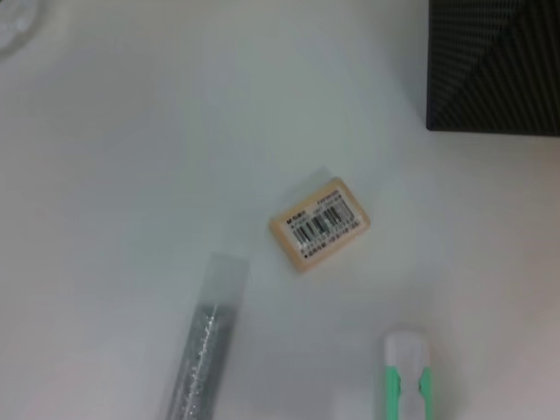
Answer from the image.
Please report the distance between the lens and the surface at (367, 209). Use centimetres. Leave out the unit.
22.0
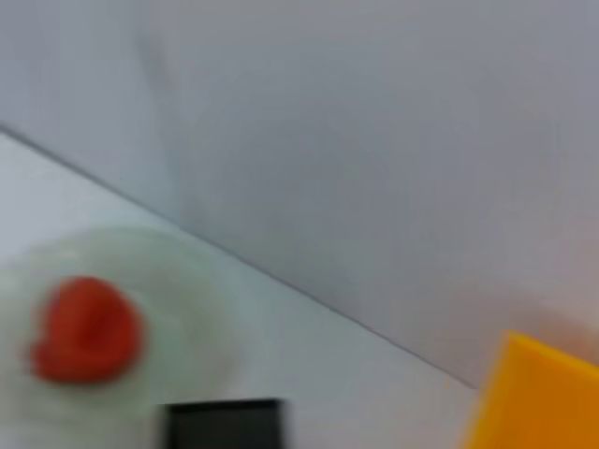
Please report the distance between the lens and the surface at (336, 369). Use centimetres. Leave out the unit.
47.4
